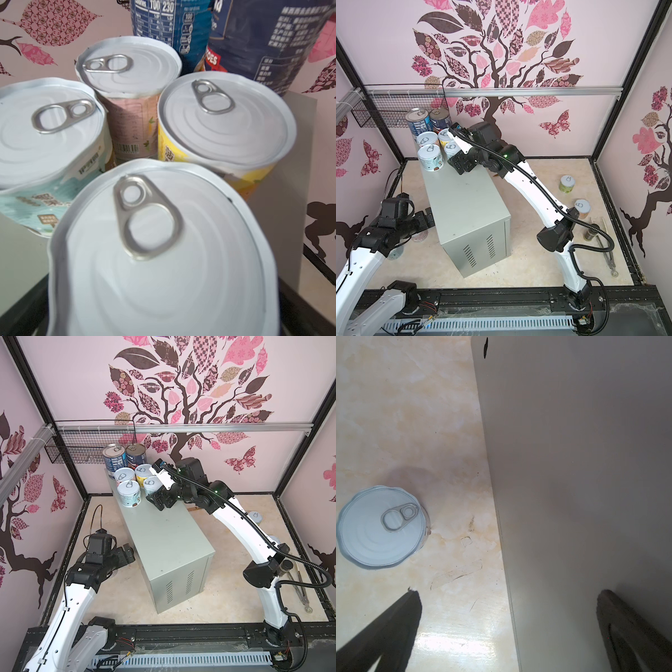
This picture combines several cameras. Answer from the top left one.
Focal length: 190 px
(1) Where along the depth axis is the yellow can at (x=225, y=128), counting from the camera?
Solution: approx. 102 mm
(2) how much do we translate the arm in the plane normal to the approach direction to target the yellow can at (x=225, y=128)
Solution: 38 mm to the right / 56 mm up
